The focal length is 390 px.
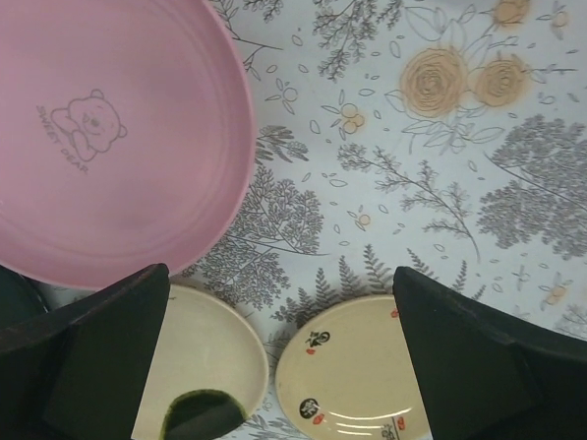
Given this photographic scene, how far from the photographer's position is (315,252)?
0.879 ft

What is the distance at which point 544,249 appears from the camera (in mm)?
276

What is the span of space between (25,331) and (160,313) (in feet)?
0.200

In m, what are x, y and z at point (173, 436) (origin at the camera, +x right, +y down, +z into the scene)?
(-0.098, 0.176, 0.305)

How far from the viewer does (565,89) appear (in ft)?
0.776

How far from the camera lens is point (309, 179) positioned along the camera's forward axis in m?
0.249

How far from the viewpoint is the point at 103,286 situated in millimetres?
239

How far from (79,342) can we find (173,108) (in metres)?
0.173

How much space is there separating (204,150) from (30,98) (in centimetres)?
10.4

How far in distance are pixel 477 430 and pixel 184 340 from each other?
0.240 m

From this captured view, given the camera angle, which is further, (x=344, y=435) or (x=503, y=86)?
(x=344, y=435)

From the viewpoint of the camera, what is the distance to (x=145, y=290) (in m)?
0.126

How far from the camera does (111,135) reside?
232mm

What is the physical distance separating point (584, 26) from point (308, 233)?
200 millimetres

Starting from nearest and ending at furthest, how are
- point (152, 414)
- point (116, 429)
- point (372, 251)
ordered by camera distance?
point (116, 429) → point (372, 251) → point (152, 414)

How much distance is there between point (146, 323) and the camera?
12.6 centimetres

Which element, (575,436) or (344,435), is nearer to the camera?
(575,436)

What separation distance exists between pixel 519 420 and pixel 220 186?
0.650 ft

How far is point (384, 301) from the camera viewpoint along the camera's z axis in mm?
274

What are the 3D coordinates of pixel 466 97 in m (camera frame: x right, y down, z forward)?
(0.104, -0.074, 0.235)

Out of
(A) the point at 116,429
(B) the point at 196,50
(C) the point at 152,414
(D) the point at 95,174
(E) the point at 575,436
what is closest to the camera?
(E) the point at 575,436

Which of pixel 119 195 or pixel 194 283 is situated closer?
pixel 119 195

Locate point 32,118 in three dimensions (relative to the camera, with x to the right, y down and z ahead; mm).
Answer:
(-156, -61, 226)
